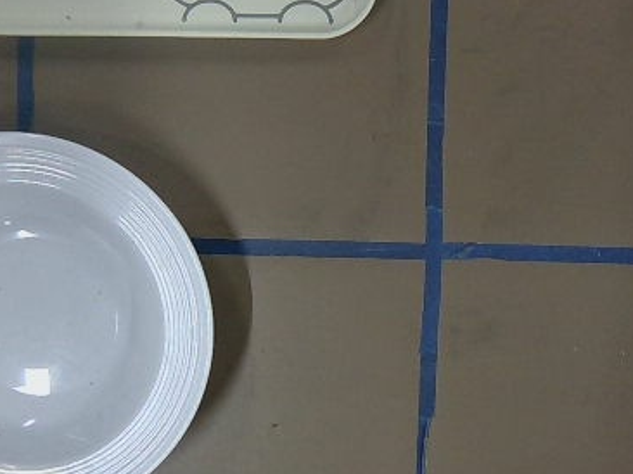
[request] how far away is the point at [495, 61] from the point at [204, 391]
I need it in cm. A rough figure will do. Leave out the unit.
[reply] 27
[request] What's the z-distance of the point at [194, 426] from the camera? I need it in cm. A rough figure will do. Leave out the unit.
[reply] 51
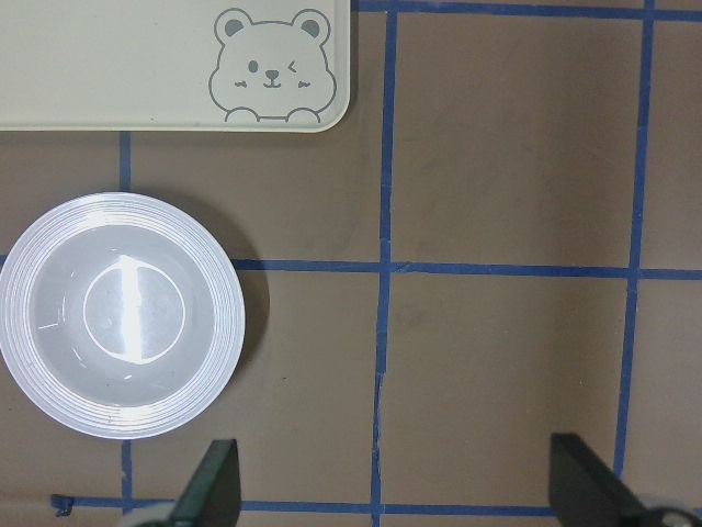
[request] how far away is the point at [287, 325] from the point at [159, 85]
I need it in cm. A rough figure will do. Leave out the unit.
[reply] 25
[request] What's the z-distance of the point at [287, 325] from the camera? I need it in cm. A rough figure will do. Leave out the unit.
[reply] 49
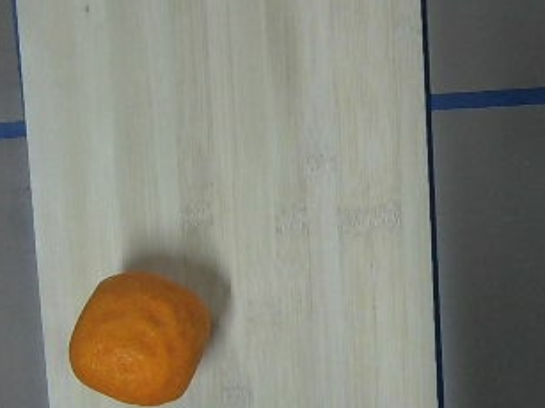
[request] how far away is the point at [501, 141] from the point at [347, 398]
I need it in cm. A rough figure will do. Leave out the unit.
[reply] 18
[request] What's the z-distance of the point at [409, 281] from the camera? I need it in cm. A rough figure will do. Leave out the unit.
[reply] 50
